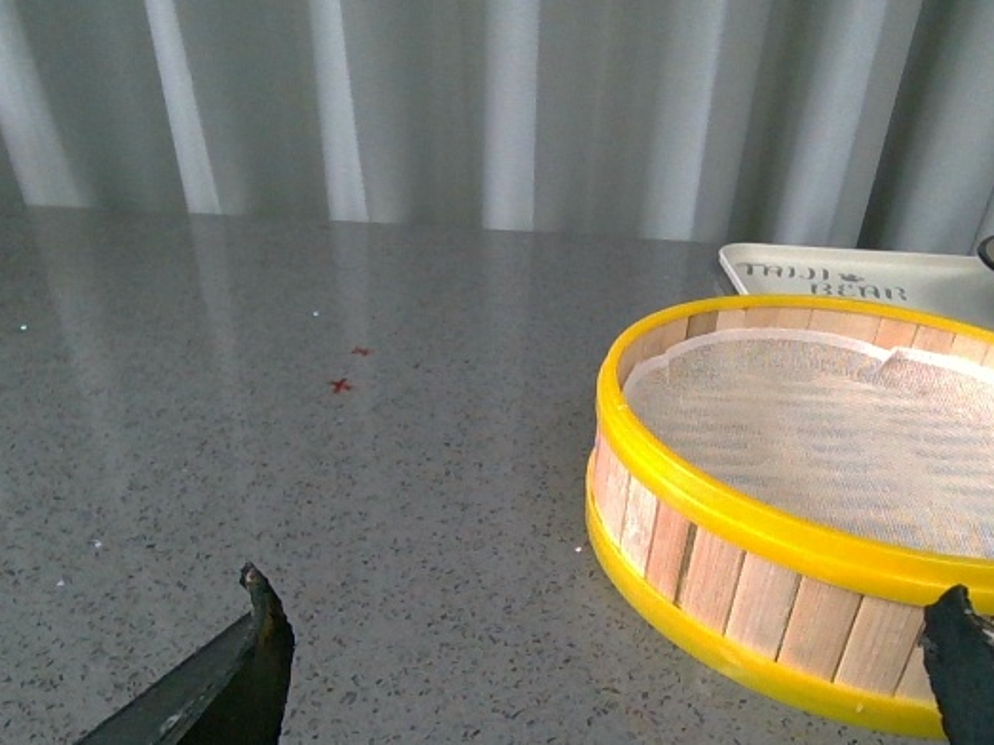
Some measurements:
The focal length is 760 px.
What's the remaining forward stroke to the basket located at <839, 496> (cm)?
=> 18.0cm
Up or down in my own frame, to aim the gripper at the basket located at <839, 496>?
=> down
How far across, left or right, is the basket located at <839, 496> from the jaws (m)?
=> 0.115m to the right
